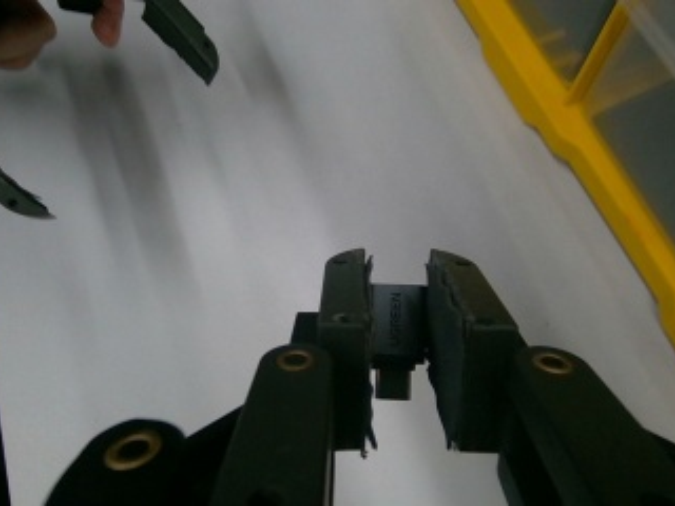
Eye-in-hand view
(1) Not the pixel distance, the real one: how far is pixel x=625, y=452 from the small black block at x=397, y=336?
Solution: Looks like 0.047 m.
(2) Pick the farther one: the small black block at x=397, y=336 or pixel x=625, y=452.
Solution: Looks like the small black block at x=397, y=336.
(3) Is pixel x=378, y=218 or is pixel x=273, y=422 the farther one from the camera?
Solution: I'd go with pixel x=378, y=218.
